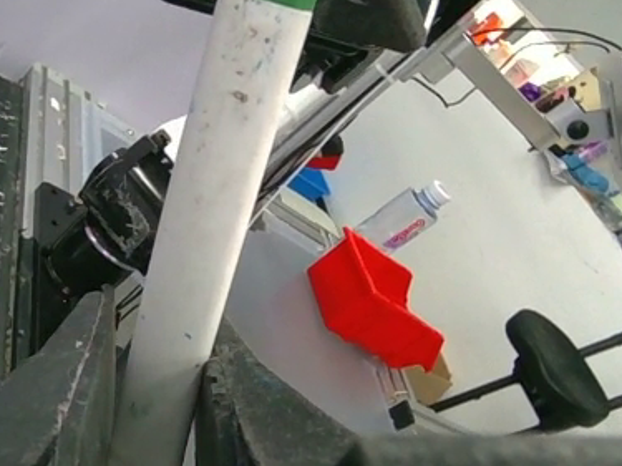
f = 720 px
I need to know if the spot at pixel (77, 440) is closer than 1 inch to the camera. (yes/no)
No.

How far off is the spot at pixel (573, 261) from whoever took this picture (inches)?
101.5 inches.

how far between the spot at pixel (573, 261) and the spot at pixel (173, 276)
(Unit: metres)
2.619 metres.

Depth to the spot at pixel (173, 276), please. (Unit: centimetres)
10.7 centimetres.

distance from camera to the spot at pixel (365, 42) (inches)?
5.9 inches.

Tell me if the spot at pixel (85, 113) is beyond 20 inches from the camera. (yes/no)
Yes.

